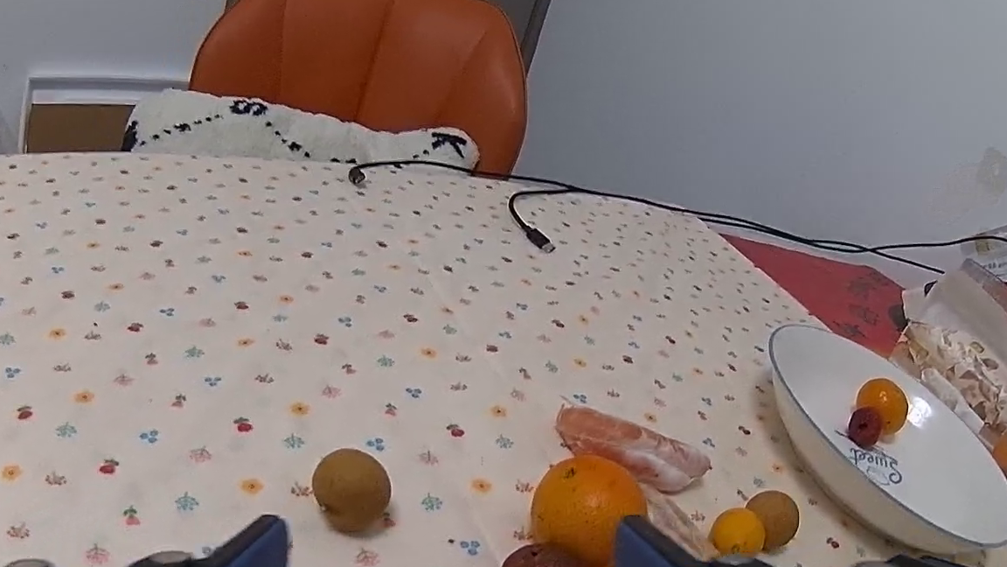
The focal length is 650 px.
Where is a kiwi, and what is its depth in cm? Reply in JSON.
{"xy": [351, 484], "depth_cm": 20.6}
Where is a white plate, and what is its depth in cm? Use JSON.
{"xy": [929, 488], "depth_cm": 34.2}
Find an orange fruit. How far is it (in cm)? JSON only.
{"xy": [584, 496], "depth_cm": 21.6}
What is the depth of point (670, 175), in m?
1.320
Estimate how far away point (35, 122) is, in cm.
123.6
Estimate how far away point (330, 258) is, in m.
0.374
